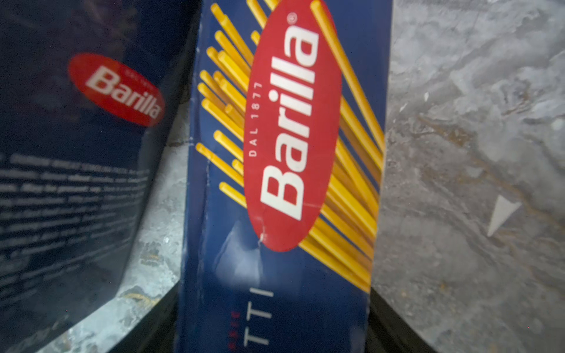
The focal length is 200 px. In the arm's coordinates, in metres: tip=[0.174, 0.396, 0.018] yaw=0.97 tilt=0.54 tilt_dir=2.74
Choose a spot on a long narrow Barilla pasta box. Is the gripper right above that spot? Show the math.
Long narrow Barilla pasta box: at (289, 98)
Spot straight below the gripper: (267, 279)
Error right in the picture ~ 0.012 m
Error up in the picture ~ 0.070 m
Picture right, in the arm's axes = (cos(yaw), sin(yaw)) = (cos(0.97), sin(0.97)) = (0.565, 0.825)
Picture up, in the arm's axes = (-sin(yaw), cos(yaw)) = (-0.825, 0.565)
Move = error right * picture right + error up * picture up = 0.012 * (0.565, 0.825) + 0.070 * (-0.825, 0.565) = (-0.051, 0.049) m
Target = tip + move = (0.174, 0.396) + (-0.051, 0.049) = (0.123, 0.445) m
Length of the move = sqrt((-0.051)**2 + 0.049**2) = 0.071 m
Lined up (within 0.02 m)? 0.071 >= 0.02, so no
